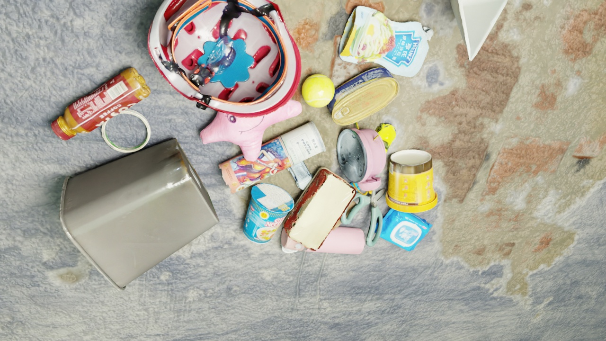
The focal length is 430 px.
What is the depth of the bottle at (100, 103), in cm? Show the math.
Opposite edges: (54, 133), (143, 77)
True span parallel to the image plane ~ 18.5 cm
Span in pixels = sqrt((143 - 54)**2 + (133 - 77)**2) = 105 px
Distance = focal length * true span / span in pixels = 430 * 18.5 / 105 = 75.8 cm
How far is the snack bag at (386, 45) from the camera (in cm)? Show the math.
Opposite edges: (343, 30), (426, 55)
True span parallel to the image plane ~ 17.2 cm
Span in pixels = sqrt((426 - 343)**2 + (55 - 30)**2) = 87 px
Distance = focal length * true span / span in pixels = 430 * 17.2 / 87 = 85.0 cm
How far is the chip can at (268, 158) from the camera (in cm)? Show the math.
Opposite edges: (223, 179), (320, 134)
True span parallel to the image plane ~ 22.2 cm
Span in pixels = sqrt((320 - 223)**2 + (179 - 134)**2) = 107 px
Distance = focal length * true span / span in pixels = 430 * 22.2 / 107 = 89.2 cm
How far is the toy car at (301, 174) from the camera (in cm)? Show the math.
Opposite edges: (290, 166), (304, 189)
True span parallel to the image plane ~ 5.9 cm
Span in pixels = sqrt((304 - 290)**2 + (189 - 166)**2) = 27 px
Distance = focal length * true span / span in pixels = 430 * 5.9 / 27 = 94.0 cm
